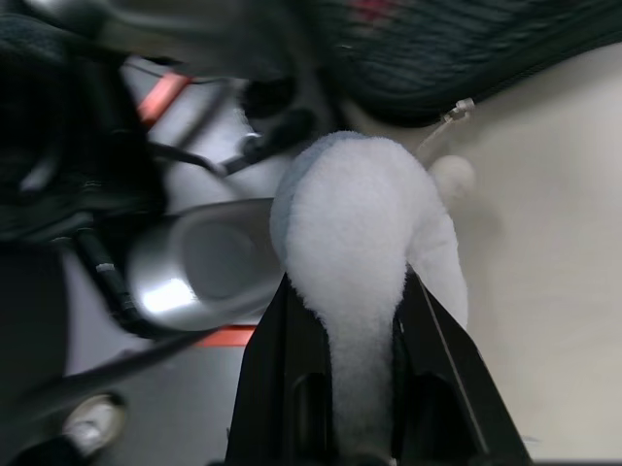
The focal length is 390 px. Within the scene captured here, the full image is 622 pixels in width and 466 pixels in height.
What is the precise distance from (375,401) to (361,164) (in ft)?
0.14

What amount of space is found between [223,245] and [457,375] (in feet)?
0.74

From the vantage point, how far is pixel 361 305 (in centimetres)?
6.7

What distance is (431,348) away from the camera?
0.06m

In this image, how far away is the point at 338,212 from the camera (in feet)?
0.23

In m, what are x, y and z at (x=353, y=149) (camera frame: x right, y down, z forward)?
(0.009, -0.017, 0.076)

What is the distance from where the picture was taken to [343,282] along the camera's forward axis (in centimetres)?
6.7

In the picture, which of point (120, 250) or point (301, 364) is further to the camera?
point (120, 250)

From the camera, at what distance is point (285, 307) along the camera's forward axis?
0.233 feet

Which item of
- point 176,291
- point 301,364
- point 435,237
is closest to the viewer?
point 301,364

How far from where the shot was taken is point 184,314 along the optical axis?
25.1 cm

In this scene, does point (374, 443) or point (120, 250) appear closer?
point (374, 443)

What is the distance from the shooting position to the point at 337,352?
0.220 feet

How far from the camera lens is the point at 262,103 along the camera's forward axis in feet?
2.44

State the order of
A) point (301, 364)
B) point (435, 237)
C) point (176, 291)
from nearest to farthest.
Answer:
point (301, 364), point (435, 237), point (176, 291)

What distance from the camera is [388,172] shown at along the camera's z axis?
0.08 metres

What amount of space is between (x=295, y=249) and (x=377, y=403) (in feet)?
0.10

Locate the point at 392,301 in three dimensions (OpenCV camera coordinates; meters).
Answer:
(0.015, 0.012, 0.068)

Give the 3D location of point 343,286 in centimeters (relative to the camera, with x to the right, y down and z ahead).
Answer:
(0.7, 0.9, 6.7)

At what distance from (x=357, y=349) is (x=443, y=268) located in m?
0.05

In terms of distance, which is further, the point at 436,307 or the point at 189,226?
the point at 189,226
